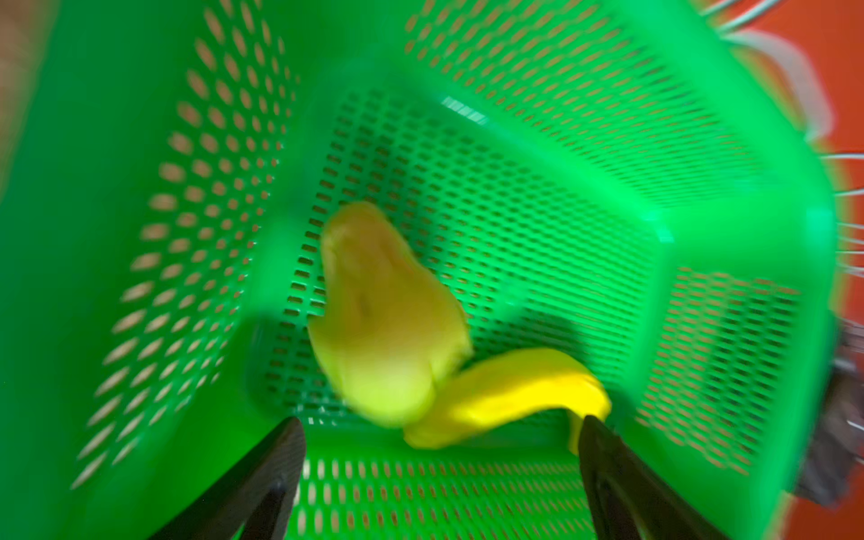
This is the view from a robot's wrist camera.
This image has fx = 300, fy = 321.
Q: Sliding the green basket @ (586, 169) straight sideways out of the frame, which way is the shorter trip, left or right?
A: right
Q: Sweeping a sheet leftward across the whole view, which ends up covered last: the yellow-green fruit @ (391, 342) or the yellow fruit @ (526, 381)?
A: the yellow-green fruit
Q: Were this image turned on its side clockwise, would the yellow-green fruit @ (391, 342) be shown below or above the yellow fruit @ (526, 381)?
A: above
Q: A person stands in front of the camera, facing it. Which of their hands, left or right, is nearer to the green basket @ (586, 169)?
A: left
